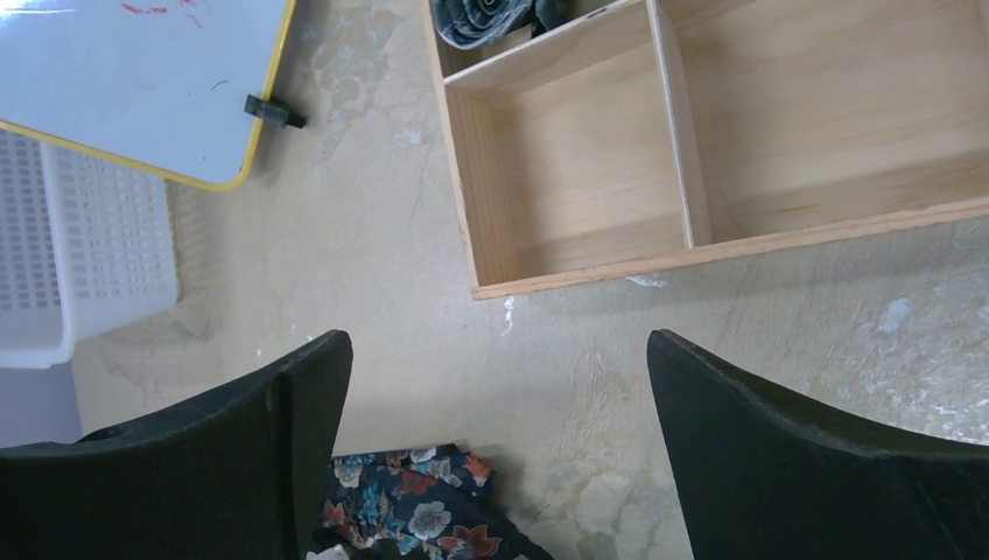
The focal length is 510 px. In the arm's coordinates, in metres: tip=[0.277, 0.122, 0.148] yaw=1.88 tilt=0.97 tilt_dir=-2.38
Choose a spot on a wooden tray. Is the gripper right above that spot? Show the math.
Wooden tray: pixel (699, 131)
Spot straight below the gripper: (642, 304)
Offset right in the image ≈ 0.028 m
Offset up in the image ≈ 0.084 m
Image right, in the arm's axes = (cos(yaw), sin(yaw)) = (cos(1.88), sin(1.88)) = (-0.304, 0.953)
Image up, in the arm's axes = (-sin(yaw), cos(yaw)) = (-0.953, -0.304)
Move = offset right × image right + offset up × image up = 0.028 × (-0.304, 0.953) + 0.084 × (-0.953, -0.304) = (-0.089, 0.001) m
New position = tip + move = (0.277, 0.122) + (-0.089, 0.001) = (0.188, 0.123) m
Length of the move = √((-0.089)² + 0.001²) = 0.089 m
Lined up (within 0.02 m)? 0.089 ≥ 0.02, so no
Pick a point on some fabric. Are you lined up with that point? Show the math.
Fabric: pixel (471, 22)
Spot straight below the gripper: (642, 304)
Offset right in the image ≈ -0.065 m
Offset up in the image ≈ 0.137 m
Image right, in the arm's axes = (cos(yaw), sin(yaw)) = (cos(1.88), sin(1.88)) = (-0.304, 0.953)
Image up, in the arm's axes = (-sin(yaw), cos(yaw)) = (-0.953, -0.304)
Move = offset right × image right + offset up × image up = -0.065 × (-0.304, 0.953) + 0.137 × (-0.953, -0.304) = (-0.111, -0.104) m
New position = tip + move = (0.277, 0.122) + (-0.111, -0.104) = (0.166, 0.018) m
Length of the move = √((-0.111)² + (-0.104)²) = 0.152 m
Lined up (within 0.02 m)? 0.152 ≥ 0.02, so no
